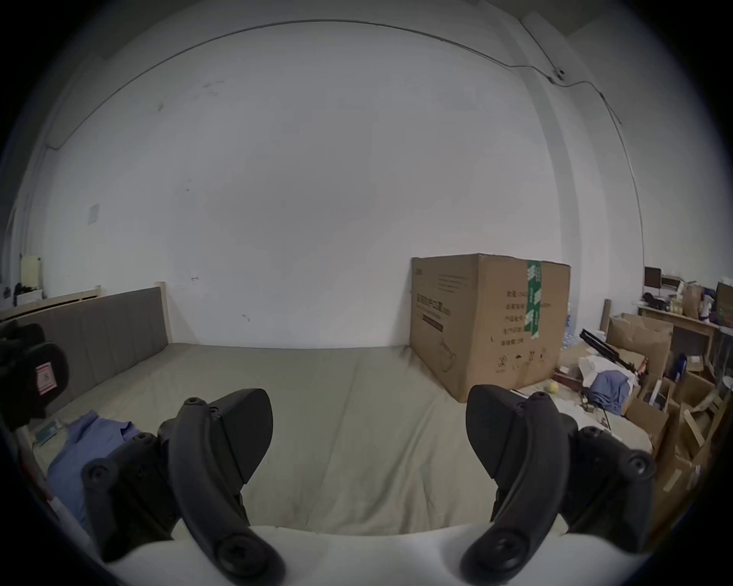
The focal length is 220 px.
Along the camera's viewing axis, the spot at pixel <533, 228> is 125 centimeters out.
The depth of the spot at pixel <410, 194> is 112 centimeters.
The spot at pixel <299, 153> sits 100 centimeters from the camera.
Looking through the camera, the spot at pixel <426, 193> is about 113 centimeters away.
The Euclidean distance from the spot at pixel <410, 194> to the spot at pixel <435, 126> measures 54 centimeters.
